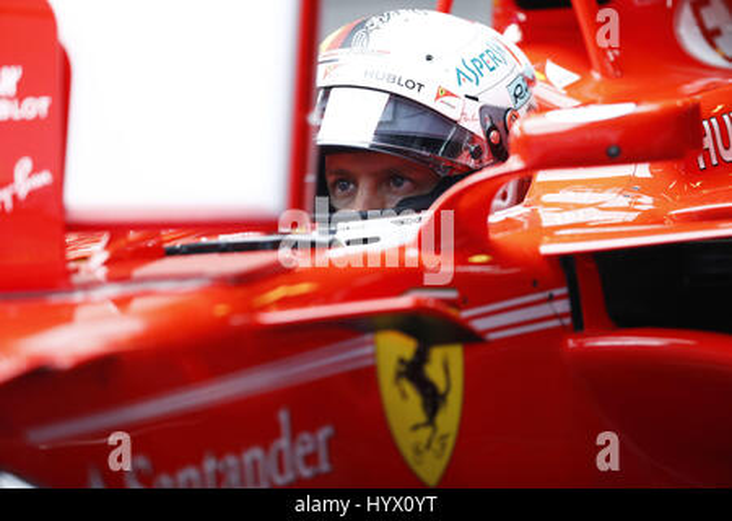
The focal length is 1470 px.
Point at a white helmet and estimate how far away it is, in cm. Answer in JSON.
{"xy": [422, 90], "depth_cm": 211.0}
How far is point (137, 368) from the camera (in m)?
1.278
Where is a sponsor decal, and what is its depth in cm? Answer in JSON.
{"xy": [239, 464], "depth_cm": 136.4}
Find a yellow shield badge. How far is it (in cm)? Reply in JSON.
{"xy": [422, 399], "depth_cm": 148.4}
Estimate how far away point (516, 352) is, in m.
1.596
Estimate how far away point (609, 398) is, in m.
1.652
